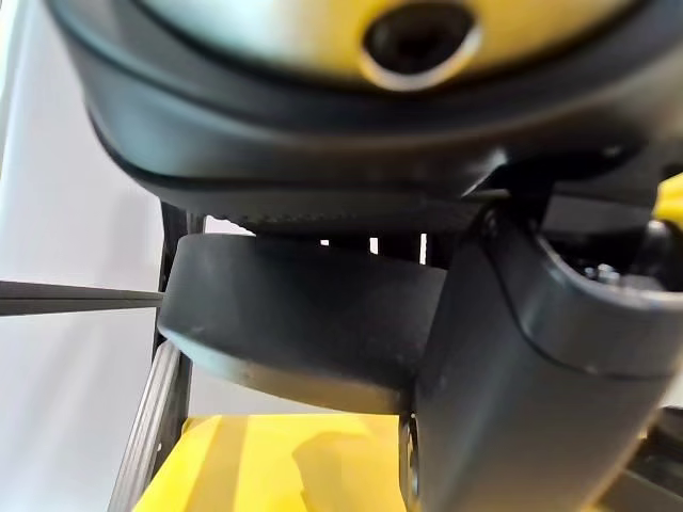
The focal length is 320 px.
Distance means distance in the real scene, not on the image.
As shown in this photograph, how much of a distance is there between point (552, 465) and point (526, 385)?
0.02 meters

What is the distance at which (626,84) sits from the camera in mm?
43

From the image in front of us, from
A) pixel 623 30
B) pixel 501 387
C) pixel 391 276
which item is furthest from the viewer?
pixel 391 276

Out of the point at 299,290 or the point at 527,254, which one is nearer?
the point at 527,254

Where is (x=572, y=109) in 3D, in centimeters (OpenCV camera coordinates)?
(3.2, -2.4, 4.6)

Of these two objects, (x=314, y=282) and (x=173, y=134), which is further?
(x=314, y=282)

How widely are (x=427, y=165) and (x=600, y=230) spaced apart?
35 mm

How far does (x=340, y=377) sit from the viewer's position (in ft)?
0.33

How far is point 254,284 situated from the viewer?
0.352ft

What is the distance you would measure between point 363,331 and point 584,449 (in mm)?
59

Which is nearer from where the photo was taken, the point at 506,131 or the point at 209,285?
the point at 506,131

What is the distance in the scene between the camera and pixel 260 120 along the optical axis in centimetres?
5.1

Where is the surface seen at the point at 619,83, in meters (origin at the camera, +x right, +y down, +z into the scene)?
(0.037, -0.026, 0.043)

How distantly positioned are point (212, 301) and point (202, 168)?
0.06 meters

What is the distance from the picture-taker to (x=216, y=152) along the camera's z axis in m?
0.06

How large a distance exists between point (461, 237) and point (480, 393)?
35 millimetres

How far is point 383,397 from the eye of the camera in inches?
3.87

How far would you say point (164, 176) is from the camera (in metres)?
0.07

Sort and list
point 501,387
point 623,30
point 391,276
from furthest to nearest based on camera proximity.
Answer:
1. point 391,276
2. point 501,387
3. point 623,30

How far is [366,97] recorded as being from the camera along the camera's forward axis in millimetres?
49

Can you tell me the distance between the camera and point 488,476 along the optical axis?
0.07 m

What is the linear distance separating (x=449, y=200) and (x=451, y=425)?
51 mm

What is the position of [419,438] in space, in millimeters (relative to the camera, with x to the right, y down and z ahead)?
(19, 47, 90)
